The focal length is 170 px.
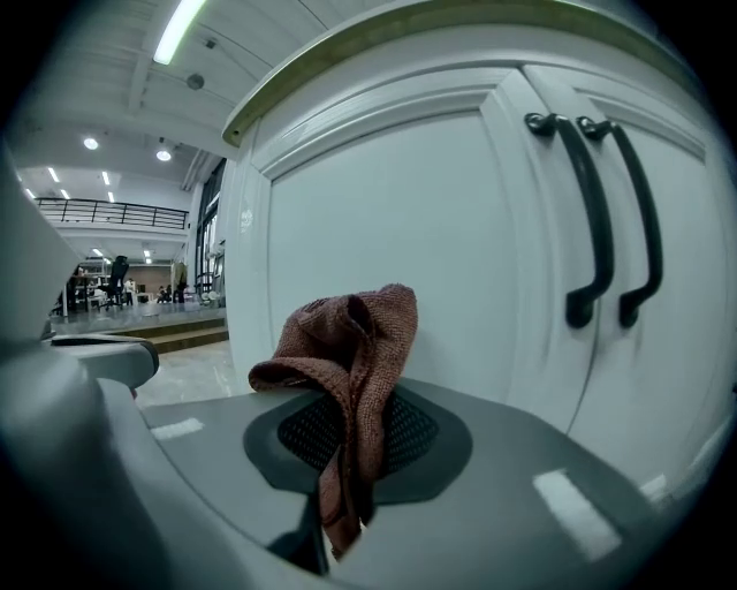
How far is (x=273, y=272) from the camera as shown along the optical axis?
0.149 metres

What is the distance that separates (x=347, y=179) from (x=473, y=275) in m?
0.106

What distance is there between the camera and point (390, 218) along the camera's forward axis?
0.102 metres

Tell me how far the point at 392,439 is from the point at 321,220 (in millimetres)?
147

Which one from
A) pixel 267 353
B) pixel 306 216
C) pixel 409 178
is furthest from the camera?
pixel 267 353

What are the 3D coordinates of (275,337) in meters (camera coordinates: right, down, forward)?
(-0.087, 0.045, 0.151)

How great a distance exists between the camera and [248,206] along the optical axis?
163mm

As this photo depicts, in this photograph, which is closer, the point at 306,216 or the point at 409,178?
the point at 409,178

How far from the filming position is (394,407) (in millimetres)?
76

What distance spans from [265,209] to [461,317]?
0.191 m

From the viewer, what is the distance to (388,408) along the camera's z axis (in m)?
0.080

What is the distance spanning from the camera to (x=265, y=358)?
157 millimetres

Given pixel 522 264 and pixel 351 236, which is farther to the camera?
pixel 351 236

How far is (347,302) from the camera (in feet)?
0.274

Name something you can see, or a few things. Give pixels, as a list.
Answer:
- cloth [351, 340]

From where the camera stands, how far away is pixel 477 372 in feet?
0.269

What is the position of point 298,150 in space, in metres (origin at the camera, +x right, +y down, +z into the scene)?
(-0.063, -0.128, 0.129)
